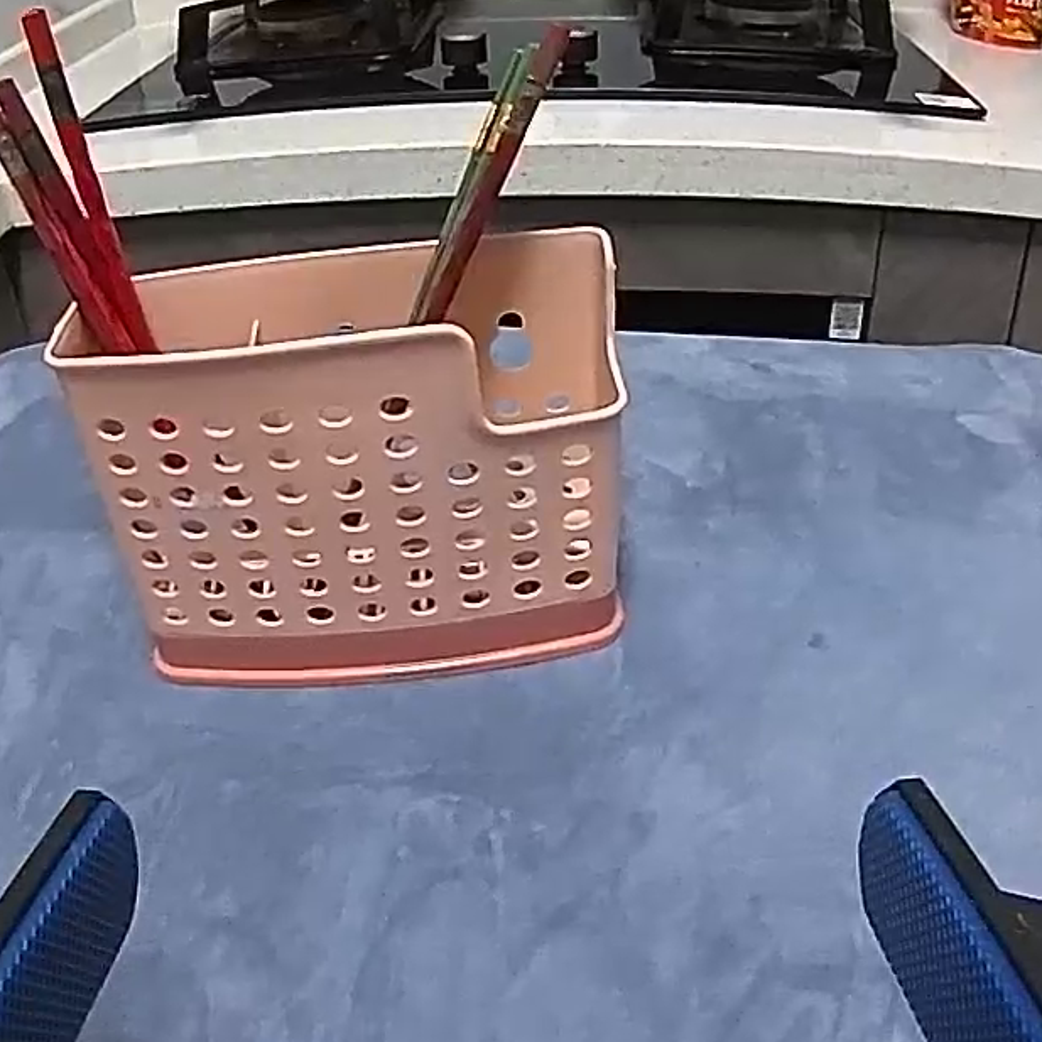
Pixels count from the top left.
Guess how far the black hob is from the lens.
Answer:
approx. 0.909 meters
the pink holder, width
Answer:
approx. 0.178 meters
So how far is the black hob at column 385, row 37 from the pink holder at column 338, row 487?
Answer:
approx. 0.726 meters
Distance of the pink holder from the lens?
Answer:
approx. 0.342 meters
